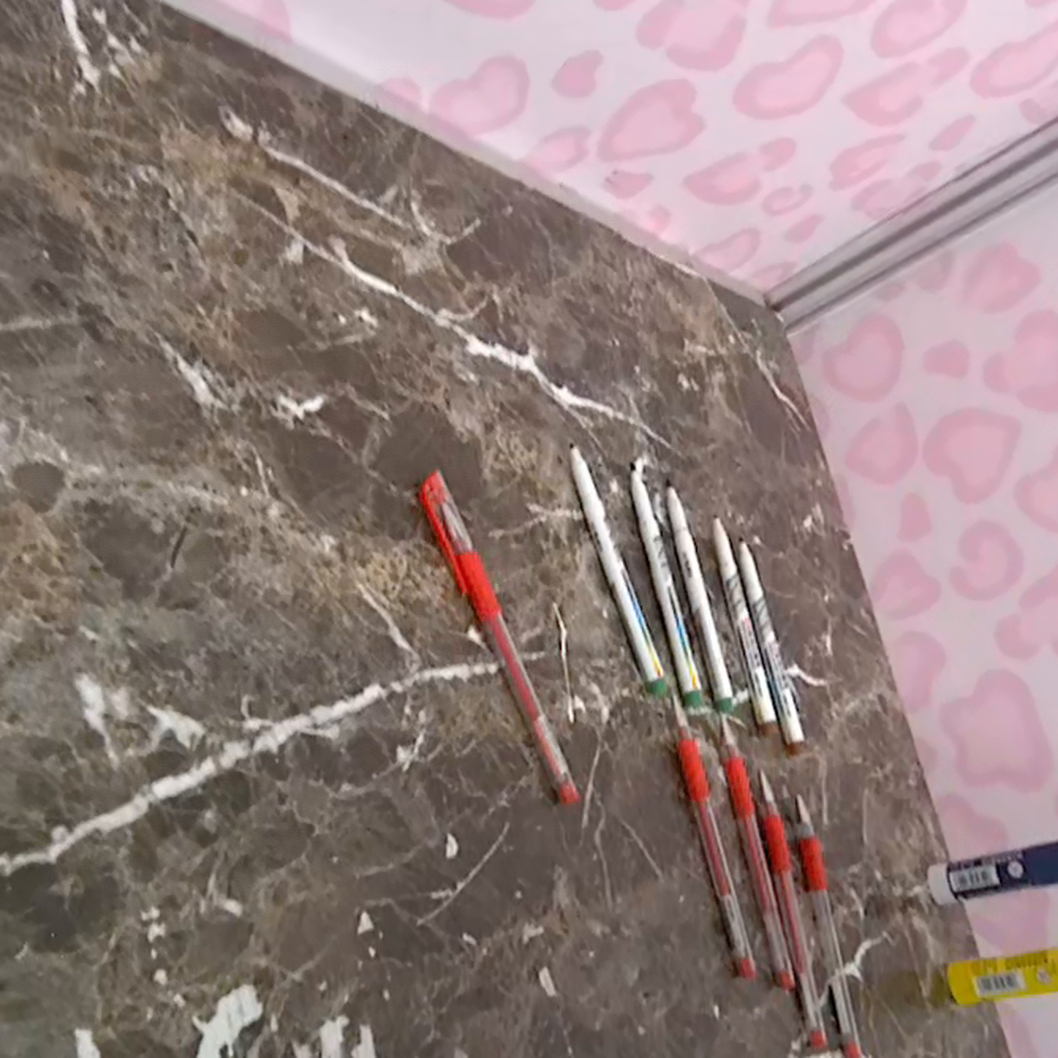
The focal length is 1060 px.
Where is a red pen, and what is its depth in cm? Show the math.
Pixel: (440, 505)
Edge pixels: (427, 477), (575, 802)
Span in pixels = √((575 - 427)² + (802 - 477)²) = 357 px
True span ≈ 15.0 cm
Depth = focal length × true span / span in pixels = 1060 × 15.0 / 357 = 44.5 cm
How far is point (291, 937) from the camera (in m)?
0.35
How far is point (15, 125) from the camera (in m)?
0.38
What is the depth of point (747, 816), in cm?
58.0
